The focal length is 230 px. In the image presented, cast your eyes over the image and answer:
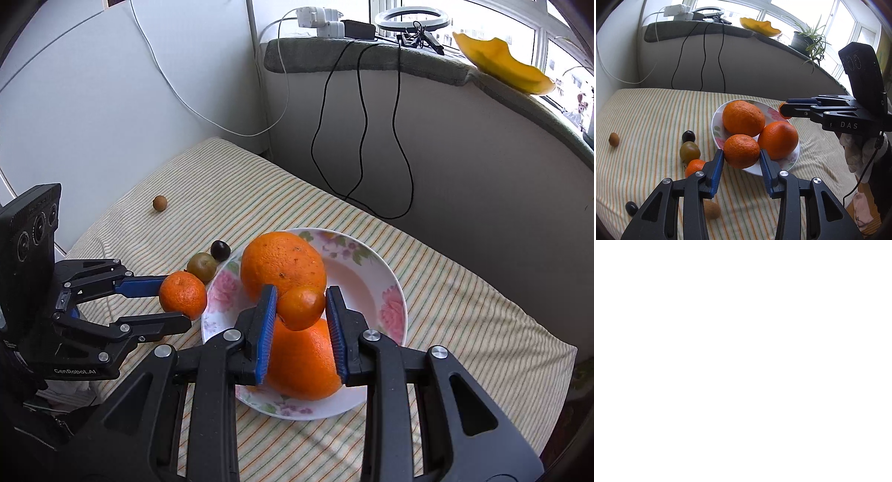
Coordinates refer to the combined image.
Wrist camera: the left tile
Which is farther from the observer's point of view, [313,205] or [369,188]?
[369,188]

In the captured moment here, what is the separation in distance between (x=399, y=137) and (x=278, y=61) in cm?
30.3

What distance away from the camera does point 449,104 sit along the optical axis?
9.22 inches

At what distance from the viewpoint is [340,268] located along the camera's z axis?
22.0 cm

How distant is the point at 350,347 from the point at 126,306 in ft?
0.940

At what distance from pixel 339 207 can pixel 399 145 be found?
17.5cm

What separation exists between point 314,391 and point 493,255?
0.414m

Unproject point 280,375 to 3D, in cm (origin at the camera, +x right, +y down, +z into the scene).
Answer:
(-1.1, 9.1, 12.7)

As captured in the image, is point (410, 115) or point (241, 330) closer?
point (241, 330)

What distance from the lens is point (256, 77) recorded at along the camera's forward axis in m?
0.469

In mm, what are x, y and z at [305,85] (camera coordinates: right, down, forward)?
(14, -299, 387)

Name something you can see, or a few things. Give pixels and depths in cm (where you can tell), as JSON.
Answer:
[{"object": "small brown fruit", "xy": [160, 203], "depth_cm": 31.7}, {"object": "floral white plate", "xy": [375, 267], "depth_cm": 20.3}, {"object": "yellow bowl", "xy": [500, 64]}, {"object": "green-brown fruit", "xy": [202, 265], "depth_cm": 22.9}, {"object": "dark plum", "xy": [220, 250], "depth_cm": 24.8}, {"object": "small mandarin", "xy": [301, 308], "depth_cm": 11.3}]

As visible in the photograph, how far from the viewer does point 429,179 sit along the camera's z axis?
34.4 centimetres

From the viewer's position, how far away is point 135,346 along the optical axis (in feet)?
0.350

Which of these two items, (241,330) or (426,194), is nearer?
(241,330)

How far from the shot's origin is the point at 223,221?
11.59 inches

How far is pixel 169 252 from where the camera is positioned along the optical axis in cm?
27.3

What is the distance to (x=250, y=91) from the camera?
1.587ft
